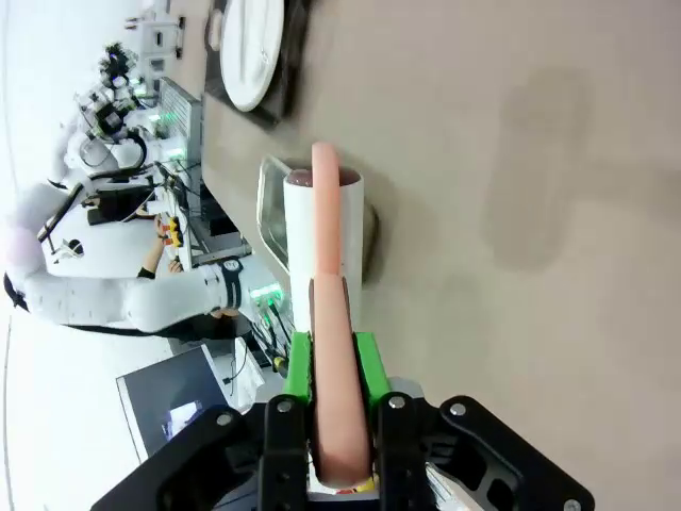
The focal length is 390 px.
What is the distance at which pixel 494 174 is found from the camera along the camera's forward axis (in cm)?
27.3

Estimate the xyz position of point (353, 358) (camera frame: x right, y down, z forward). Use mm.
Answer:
(4, 35, 135)

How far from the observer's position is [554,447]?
10.12 inches

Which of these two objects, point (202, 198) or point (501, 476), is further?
point (202, 198)

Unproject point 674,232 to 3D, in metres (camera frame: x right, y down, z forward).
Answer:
(0.196, -0.017, 0.167)

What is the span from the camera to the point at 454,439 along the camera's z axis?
3.85 inches

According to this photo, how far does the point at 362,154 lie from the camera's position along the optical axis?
0.400m

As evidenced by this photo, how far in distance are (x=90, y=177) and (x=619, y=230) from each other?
110.7 centimetres

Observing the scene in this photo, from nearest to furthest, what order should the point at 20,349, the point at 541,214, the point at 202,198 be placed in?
the point at 541,214 < the point at 202,198 < the point at 20,349

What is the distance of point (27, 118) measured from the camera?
3.245 m

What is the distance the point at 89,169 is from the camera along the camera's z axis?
861mm

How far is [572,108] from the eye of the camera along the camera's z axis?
0.208 metres

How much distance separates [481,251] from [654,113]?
173 millimetres

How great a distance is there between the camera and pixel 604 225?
0.208 metres

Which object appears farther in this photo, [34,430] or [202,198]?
[34,430]

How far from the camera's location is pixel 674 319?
0.567 ft

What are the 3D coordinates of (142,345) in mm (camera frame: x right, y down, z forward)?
(-1781, 754, 3073)

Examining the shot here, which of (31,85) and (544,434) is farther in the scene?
(31,85)

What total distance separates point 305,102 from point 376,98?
141 mm

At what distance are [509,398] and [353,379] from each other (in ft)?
0.759

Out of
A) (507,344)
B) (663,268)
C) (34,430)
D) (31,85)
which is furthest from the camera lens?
(31,85)

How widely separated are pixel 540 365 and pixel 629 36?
0.798 ft

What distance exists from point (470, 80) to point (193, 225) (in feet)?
6.249
